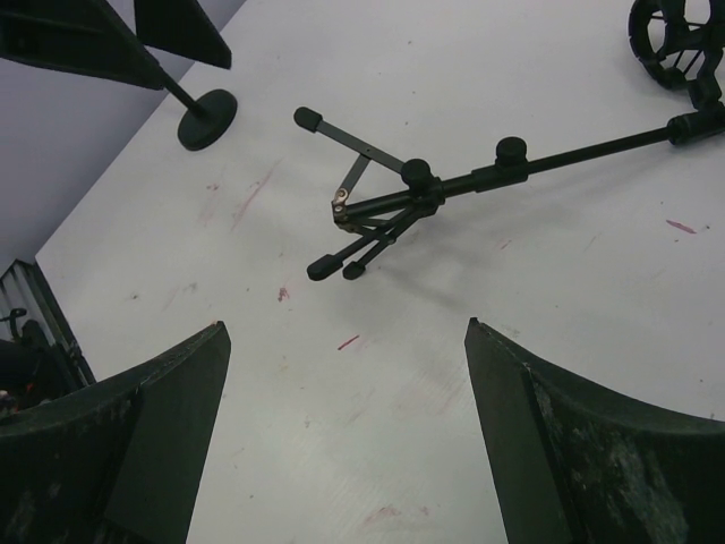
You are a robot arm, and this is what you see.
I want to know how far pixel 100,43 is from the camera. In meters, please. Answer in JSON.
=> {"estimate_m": 0.243}
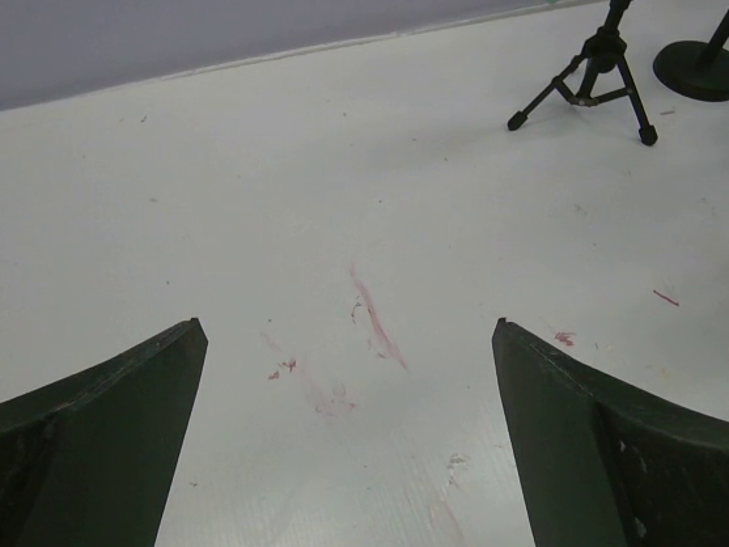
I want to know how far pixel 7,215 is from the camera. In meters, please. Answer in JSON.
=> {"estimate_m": 0.507}
